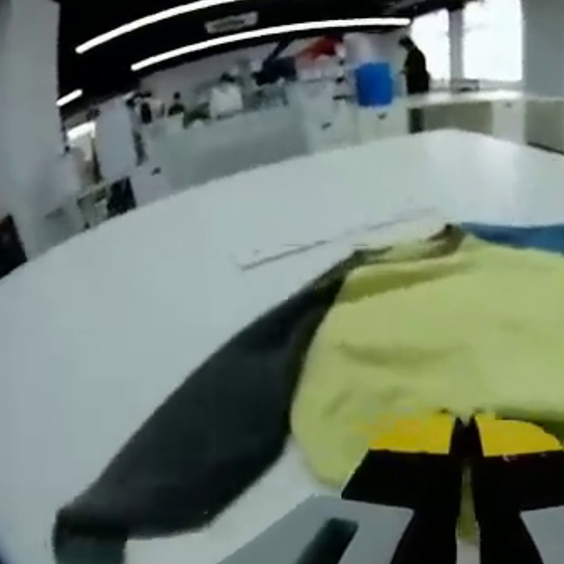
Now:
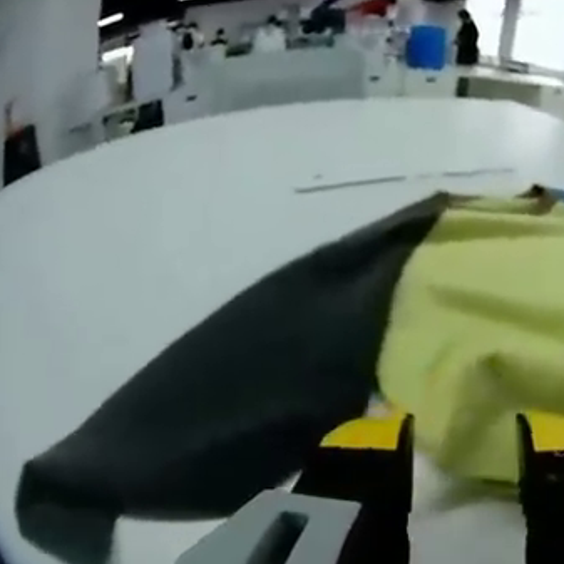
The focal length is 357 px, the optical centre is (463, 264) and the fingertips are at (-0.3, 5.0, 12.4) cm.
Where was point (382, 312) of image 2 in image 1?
[297, 376]
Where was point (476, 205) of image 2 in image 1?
[386, 257]
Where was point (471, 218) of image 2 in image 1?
[377, 272]
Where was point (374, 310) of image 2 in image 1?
[291, 373]
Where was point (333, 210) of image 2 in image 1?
[269, 282]
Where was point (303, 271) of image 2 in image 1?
[235, 349]
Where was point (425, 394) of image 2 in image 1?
[338, 445]
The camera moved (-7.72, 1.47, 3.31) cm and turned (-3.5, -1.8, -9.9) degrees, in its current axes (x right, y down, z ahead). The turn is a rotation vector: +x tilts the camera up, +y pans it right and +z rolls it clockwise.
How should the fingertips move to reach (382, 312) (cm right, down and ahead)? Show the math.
Same point in image 1: (297, 376)
Lens distortion: too large to triangulate
Estimated depth: about 20.6 cm
Right of the camera = (x - centre x) * depth / focal length = (382 - 463) * 20.6 / 357 = -4.7 cm
Down from the camera = (y - centre y) * depth / focal length = (312 - 264) * 20.6 / 357 = 2.8 cm
From the fingertips = (right, down, depth) - fingertips = (-4.7, 2.8, 20.6) - (-0.3, 5.0, 12.4) = (-4.4, -2.2, 8.2) cm
Is that point where the fingertips would close? no
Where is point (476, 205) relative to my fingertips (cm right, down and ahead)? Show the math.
Same point in image 1: (386, 257)
Lens distortion: small
Corrected for the turn = (386, 257) rotated by (3.5, 1.8, 9.9) degrees = (402, 223)
Parallax in x = 402 - 476 = -74 px
Pixels from centre = 402 - 463 = -61 px
Depth = (focal length * move right - pixels from centre * move ahead) / parallax = (357 * (-7.72) - (-61) * 3.31) / (-74) = (-2756.04 - (-201.91)) / (-74) = -2554.13 / (-74) = 34.5 cm
Right of the camera = (x - centre x) * depth / focal length = (476 - 463) * 34.5 / 357 = 1.3 cm
Down from the camera = (y - centre y) * depth / focal length = (205 - 264) * 34.5 / 357 = -5.7 cm
From the fingertips = (right, down, depth) - fingertips = (1.3, -5.7, 34.5) - (-0.3, 5.0, 12.4) = (1.6, -10.7, 22.1) cm
Is that point where the fingertips would close? no
